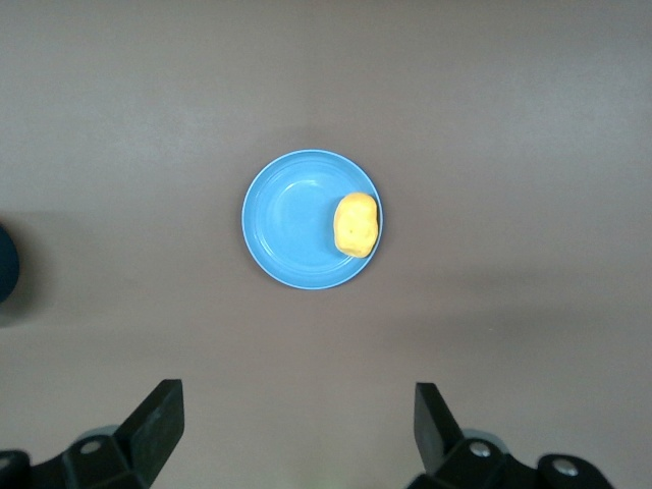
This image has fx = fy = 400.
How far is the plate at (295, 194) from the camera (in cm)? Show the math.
Real size ≈ 20.1 cm
Edges: (312, 149), (312, 288)
Size in pixels = 288 − 149 = 139 px
Depth = focal length × real size ÷ size in pixels = 400 × 20.1 ÷ 139 = 57.8 cm
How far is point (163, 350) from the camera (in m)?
0.616
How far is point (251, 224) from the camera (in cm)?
57.0
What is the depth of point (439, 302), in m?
0.599
